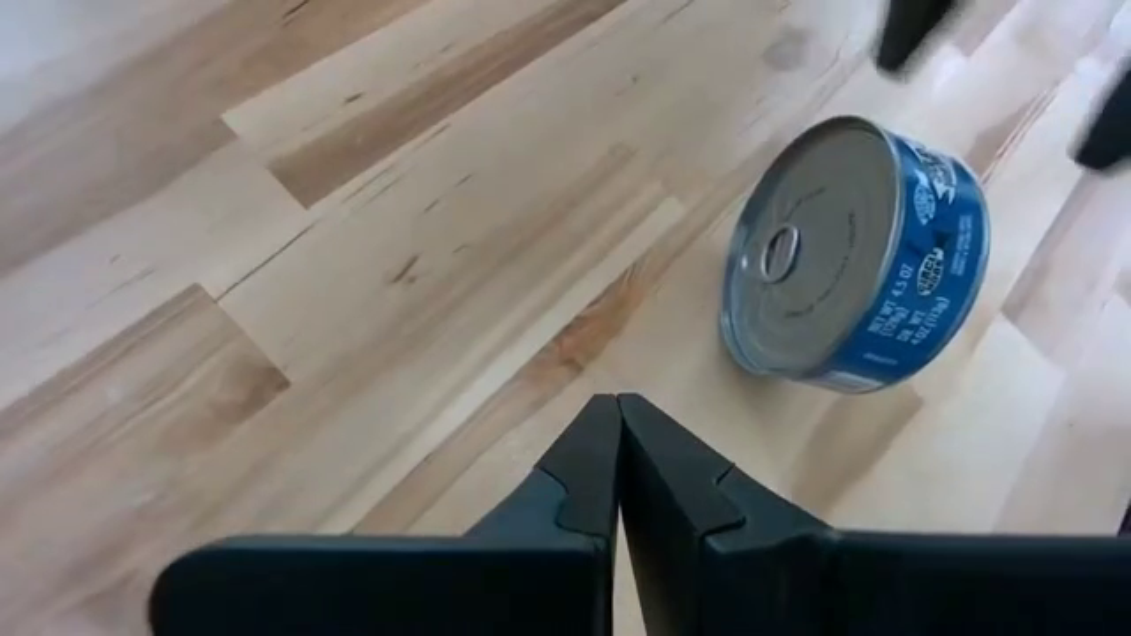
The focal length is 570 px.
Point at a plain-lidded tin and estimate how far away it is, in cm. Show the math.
Position in the image: (857, 255)
Edge pixels: (813, 382), (900, 139)
Size in pixels = sqrt((900 - 813)^2 + (382 - 139)^2) = 258 px
Physical size ≈ 7.1 cm
Distance from the camera = focal length * physical size / size in pixels = 570 * 7.1 / 258 = 15.7 cm
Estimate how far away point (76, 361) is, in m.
0.16
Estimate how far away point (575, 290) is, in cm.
21.0
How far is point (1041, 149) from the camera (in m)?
0.31
